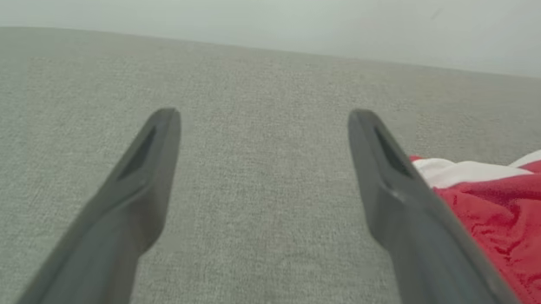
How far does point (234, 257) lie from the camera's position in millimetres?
215

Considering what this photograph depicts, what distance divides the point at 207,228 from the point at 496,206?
0.479 ft

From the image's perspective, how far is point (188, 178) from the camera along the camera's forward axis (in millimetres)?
251

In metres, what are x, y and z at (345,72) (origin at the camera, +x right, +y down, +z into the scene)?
(0.069, -0.074, 0.384)

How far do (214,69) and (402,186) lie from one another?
0.30 meters

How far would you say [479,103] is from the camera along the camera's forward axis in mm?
361

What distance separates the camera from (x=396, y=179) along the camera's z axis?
85mm

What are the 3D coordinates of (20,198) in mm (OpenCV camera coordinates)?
(-139, 26, 229)

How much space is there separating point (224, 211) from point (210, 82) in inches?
5.47

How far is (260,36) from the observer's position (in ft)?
1.92

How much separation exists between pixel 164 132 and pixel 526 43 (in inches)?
25.51

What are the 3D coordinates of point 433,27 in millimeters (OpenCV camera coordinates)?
(227, -174, 578)

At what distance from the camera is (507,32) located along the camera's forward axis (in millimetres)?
581

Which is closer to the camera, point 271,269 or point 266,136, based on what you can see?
point 271,269

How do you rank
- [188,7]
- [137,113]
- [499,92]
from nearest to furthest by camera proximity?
[137,113] < [499,92] < [188,7]

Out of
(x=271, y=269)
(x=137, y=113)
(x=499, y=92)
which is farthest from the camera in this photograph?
(x=499, y=92)

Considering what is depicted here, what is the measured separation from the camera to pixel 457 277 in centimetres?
6.9

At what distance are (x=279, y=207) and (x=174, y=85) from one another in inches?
5.82

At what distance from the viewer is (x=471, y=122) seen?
33.2 cm

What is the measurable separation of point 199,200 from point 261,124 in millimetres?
82

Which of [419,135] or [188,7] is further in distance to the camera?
[188,7]

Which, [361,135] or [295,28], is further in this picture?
[295,28]

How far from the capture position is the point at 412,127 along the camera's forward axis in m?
0.32
